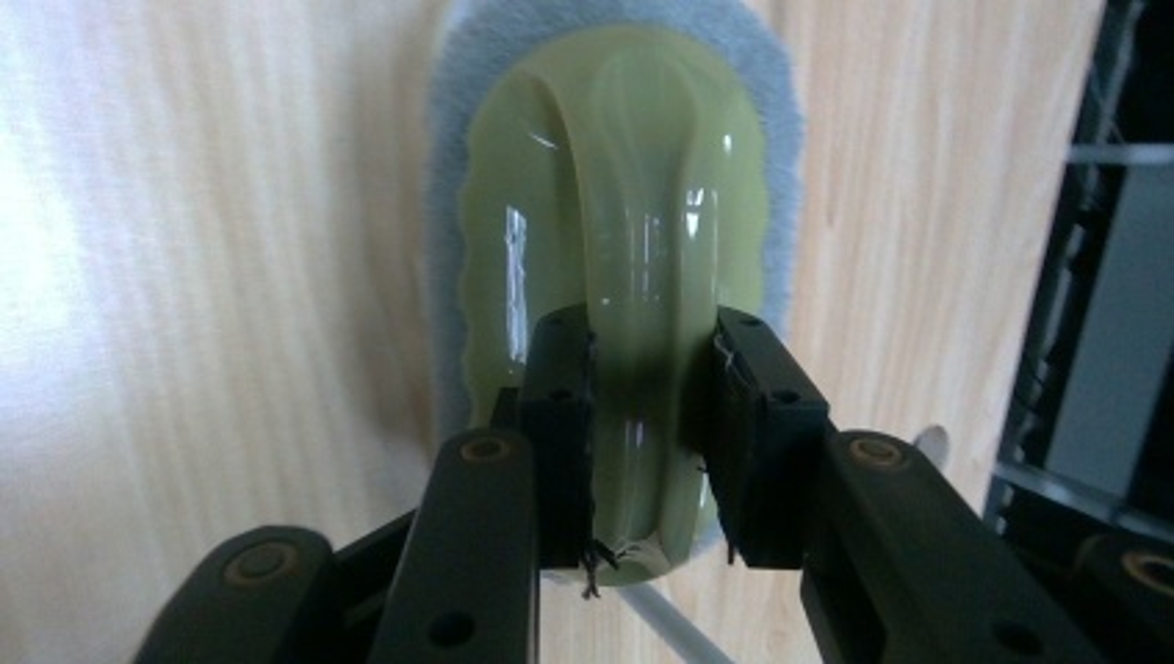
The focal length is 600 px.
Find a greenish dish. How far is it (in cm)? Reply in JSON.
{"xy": [613, 195], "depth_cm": 8.7}
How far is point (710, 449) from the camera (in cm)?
9.3
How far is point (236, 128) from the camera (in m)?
0.125
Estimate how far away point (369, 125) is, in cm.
13.8
